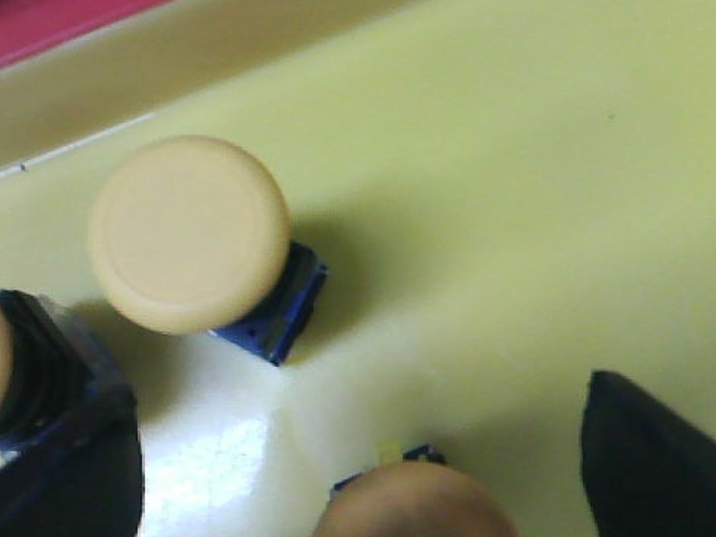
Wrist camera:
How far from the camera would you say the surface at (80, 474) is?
The range from the camera to the surface at (80, 474) is 92 mm.
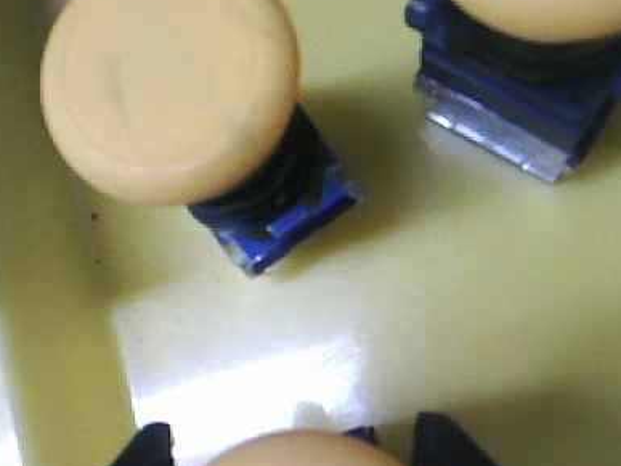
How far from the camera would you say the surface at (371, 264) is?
The range from the camera to the surface at (371, 264) is 176 mm.
